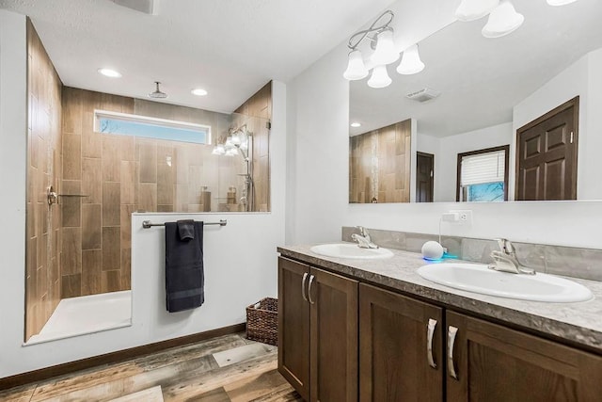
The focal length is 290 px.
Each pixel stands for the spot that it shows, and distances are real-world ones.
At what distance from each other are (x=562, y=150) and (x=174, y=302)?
8.04 ft

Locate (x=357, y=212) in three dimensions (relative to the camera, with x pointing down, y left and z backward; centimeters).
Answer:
(8, -40, -207)

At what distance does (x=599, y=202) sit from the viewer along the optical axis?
1047 mm

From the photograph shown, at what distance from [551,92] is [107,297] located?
152 inches

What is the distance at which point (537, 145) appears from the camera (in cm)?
121

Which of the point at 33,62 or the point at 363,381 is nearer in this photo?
the point at 363,381

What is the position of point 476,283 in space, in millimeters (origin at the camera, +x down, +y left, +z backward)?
(328, -694, -1153)

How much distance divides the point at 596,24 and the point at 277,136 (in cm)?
219

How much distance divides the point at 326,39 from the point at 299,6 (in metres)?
0.39

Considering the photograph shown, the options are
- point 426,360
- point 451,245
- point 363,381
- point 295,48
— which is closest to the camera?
point 426,360

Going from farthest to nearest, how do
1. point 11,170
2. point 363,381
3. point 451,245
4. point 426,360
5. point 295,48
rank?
point 295,48, point 11,170, point 451,245, point 363,381, point 426,360

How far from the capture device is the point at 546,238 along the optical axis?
1167mm

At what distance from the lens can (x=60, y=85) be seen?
282 centimetres

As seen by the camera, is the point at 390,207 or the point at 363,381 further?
the point at 390,207

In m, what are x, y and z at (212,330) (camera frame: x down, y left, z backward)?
(1.10, 0.75, -2.47)

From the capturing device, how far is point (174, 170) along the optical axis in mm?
2445

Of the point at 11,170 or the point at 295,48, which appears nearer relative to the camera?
the point at 11,170

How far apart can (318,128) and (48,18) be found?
1.92 meters

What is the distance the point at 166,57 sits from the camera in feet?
7.70

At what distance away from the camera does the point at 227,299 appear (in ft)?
8.41

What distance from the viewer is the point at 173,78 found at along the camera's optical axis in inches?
106

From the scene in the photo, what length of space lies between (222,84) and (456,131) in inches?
86.7

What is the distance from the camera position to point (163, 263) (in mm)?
2283
